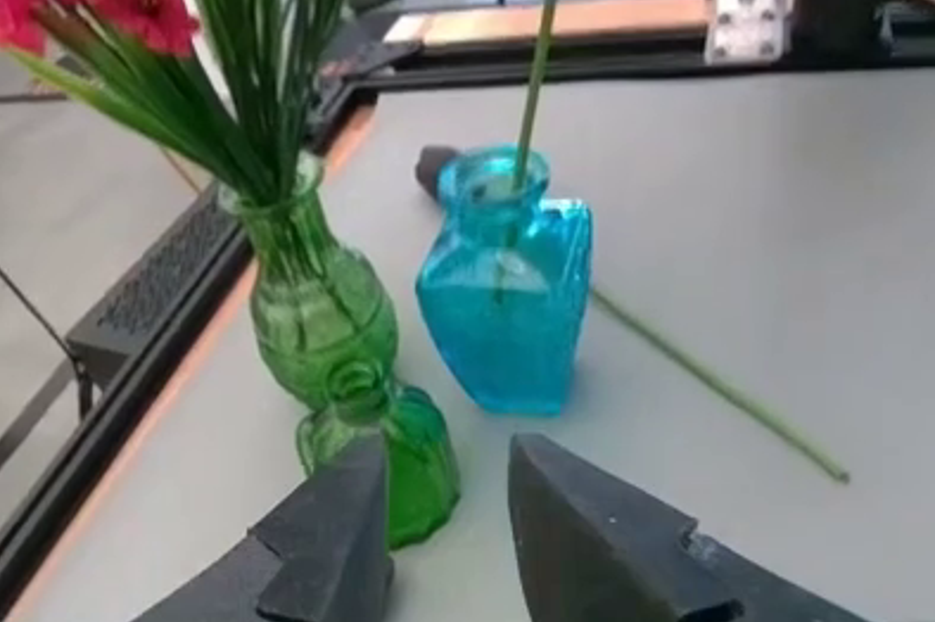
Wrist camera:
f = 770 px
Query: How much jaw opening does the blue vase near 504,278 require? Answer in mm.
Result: 74
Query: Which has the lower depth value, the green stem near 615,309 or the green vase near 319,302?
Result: green vase
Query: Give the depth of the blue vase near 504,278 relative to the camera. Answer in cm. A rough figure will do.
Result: 33
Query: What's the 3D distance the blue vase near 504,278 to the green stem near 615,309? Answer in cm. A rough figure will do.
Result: 13
